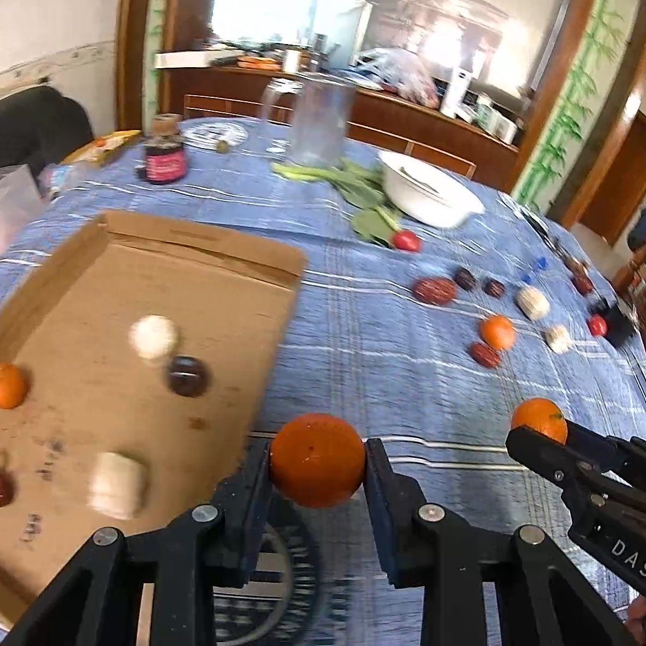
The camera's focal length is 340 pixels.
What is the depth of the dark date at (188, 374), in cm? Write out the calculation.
Real size ≈ 2.5 cm
Endpoints: (183, 397), (192, 357)
Size in the image = √((192 − 183)² + (397 − 357)²) = 41 px
Depth = focal length × real size ÷ size in the image = 340 × 2.5 ÷ 41 = 20.7 cm
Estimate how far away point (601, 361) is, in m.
0.319
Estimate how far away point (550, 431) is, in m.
0.142
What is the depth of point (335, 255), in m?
0.319
